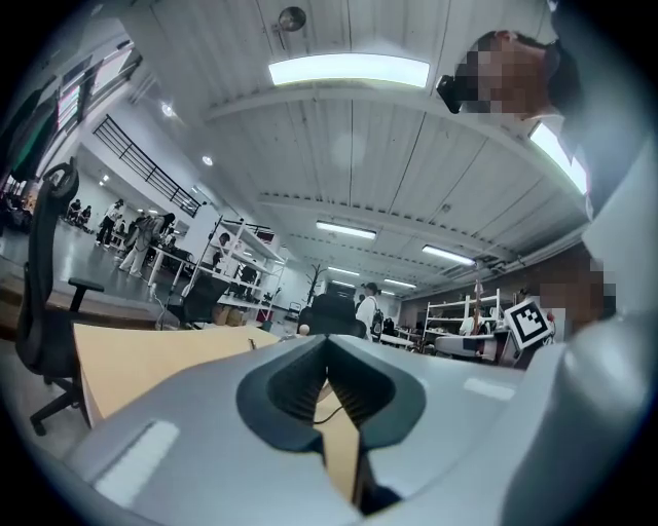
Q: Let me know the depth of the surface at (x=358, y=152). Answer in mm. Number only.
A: 1203
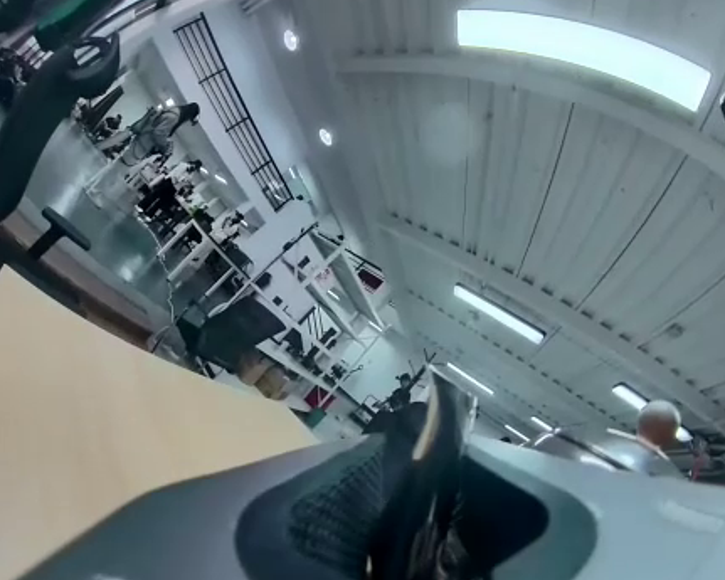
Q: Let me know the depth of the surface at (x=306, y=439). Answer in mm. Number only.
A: 629
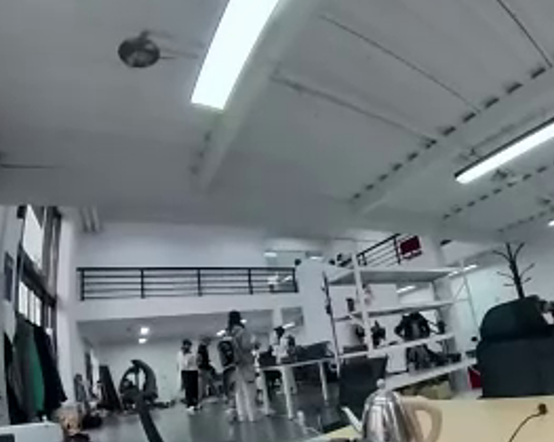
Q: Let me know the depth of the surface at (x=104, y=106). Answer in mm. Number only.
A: 1620
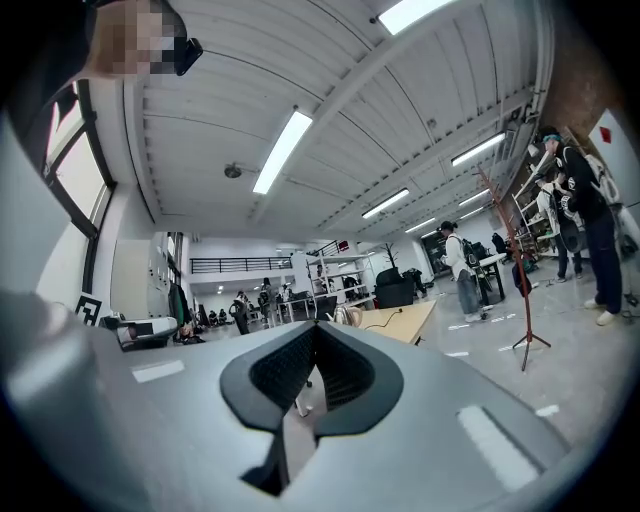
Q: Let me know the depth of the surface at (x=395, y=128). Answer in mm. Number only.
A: 1167
